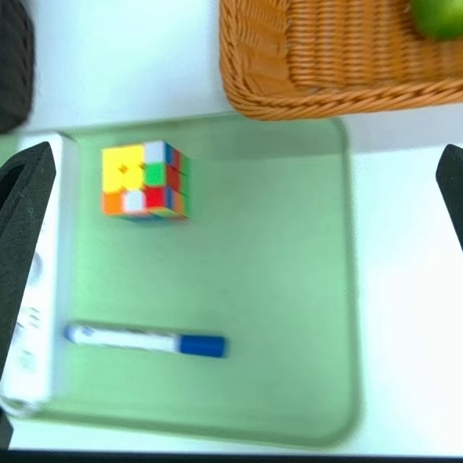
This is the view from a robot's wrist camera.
For my lab report, what is the width of the puzzle cube at (145, 168) in cm? Digits only.
7.2

Length of the straight line joining the pale green tray at (239, 273) and the white power strip at (34, 366) in cm? Digits only.
19.5

